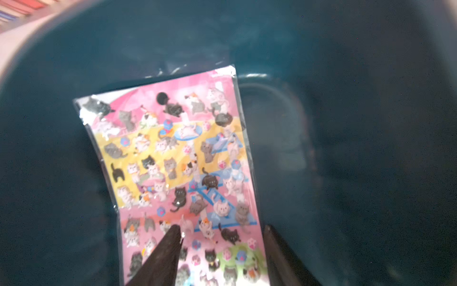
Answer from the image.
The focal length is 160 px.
Camera distance of the pink cat sheet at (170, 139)? Use cm. -> Its depth is about 11.3 centimetres.
In this picture, the pink cat sheet is left of the gripper or right? -> The answer is left.
For the tool to point directly at the pink cat sheet, does it move up or down in the camera picture? -> The gripper should go up.
